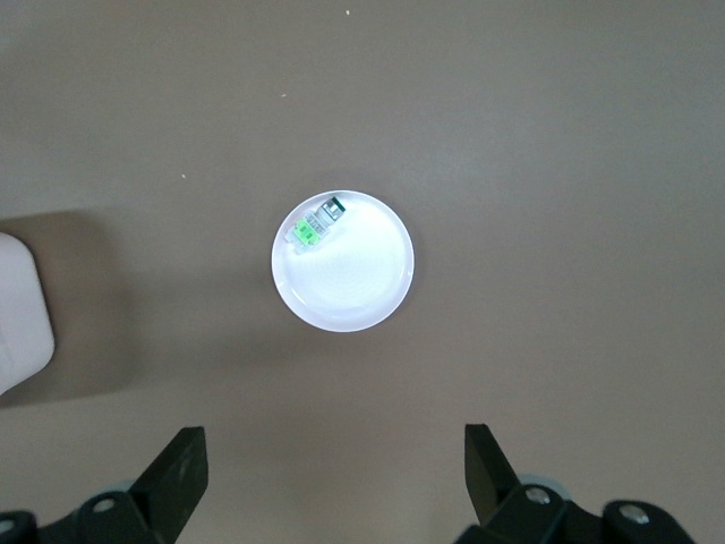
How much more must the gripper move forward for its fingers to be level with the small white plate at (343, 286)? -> 17in along the approach axis.
